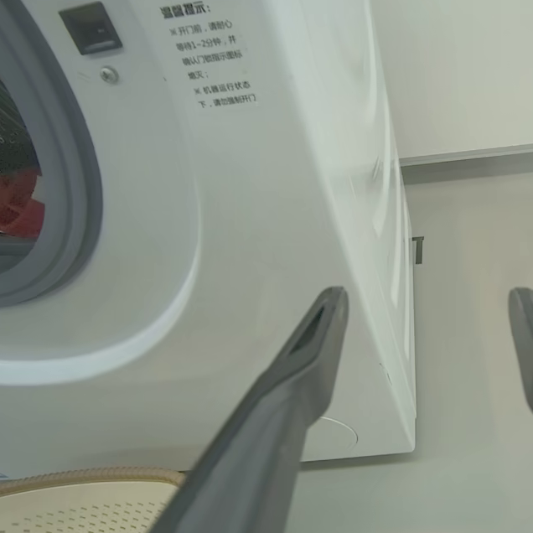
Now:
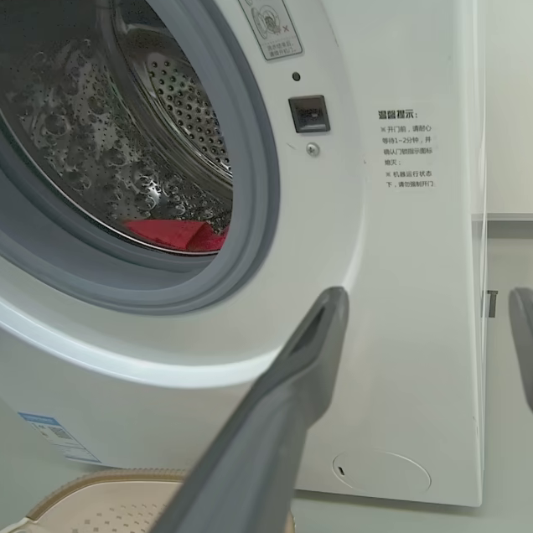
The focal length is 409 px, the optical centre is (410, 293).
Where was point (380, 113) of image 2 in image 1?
[164, 11]
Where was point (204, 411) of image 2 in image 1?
[88, 404]
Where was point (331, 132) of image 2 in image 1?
[124, 49]
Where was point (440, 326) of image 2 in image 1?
[316, 271]
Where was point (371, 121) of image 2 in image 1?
[157, 23]
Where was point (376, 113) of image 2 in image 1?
[159, 11]
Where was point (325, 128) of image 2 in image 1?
[115, 45]
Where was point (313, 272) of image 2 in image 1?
[159, 229]
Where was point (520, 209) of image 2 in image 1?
[436, 149]
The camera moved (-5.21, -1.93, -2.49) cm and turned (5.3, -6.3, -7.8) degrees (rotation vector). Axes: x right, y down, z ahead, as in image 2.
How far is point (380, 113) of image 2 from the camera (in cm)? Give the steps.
In image 1: (164, 11)
Lens distortion: too large to triangulate
Depth by eye ≈ 21.5 cm
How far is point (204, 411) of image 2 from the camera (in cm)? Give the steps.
In image 1: (88, 404)
Lens distortion: too large to triangulate
Depth by eye ≈ 40.2 cm
